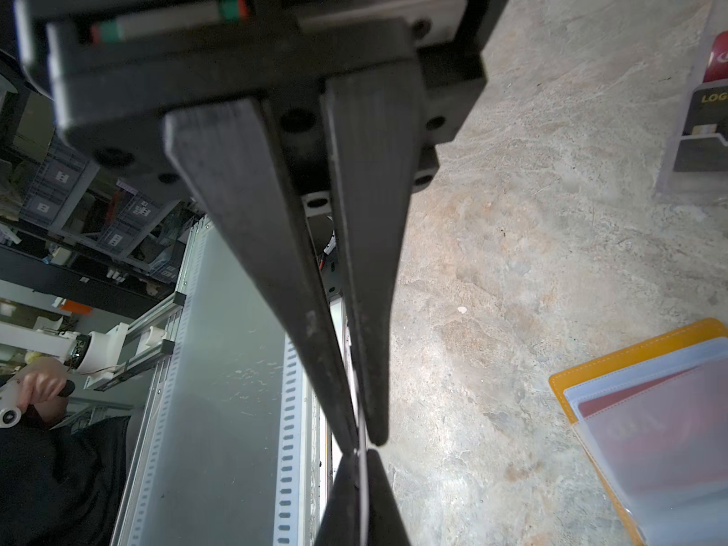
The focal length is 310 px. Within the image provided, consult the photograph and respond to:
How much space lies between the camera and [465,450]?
25.8cm

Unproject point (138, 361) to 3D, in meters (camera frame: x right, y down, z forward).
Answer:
(-0.550, 0.203, 0.714)

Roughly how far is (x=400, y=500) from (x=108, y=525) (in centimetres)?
82.8

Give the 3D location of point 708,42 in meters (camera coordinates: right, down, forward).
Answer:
(0.230, -0.144, 0.227)

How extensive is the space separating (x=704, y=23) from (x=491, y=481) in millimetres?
407

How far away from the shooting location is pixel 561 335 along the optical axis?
254 millimetres

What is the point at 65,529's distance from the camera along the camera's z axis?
2.022 feet

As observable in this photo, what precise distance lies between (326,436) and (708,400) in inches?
12.41

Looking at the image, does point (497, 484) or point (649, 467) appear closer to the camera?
point (649, 467)

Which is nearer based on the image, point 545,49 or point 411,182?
point 411,182

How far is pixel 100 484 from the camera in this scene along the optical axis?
27.19 inches

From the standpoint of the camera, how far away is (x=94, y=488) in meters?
0.678

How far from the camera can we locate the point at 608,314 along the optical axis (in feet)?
0.793

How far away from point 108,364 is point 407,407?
899 mm

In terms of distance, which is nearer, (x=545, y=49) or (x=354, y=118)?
(x=354, y=118)

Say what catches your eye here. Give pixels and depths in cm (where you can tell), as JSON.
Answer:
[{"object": "marble table", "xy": [522, 237], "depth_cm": 30.7}, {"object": "clear box", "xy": [697, 191]}]

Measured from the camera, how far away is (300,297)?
6.4cm

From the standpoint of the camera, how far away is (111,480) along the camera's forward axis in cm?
70.5
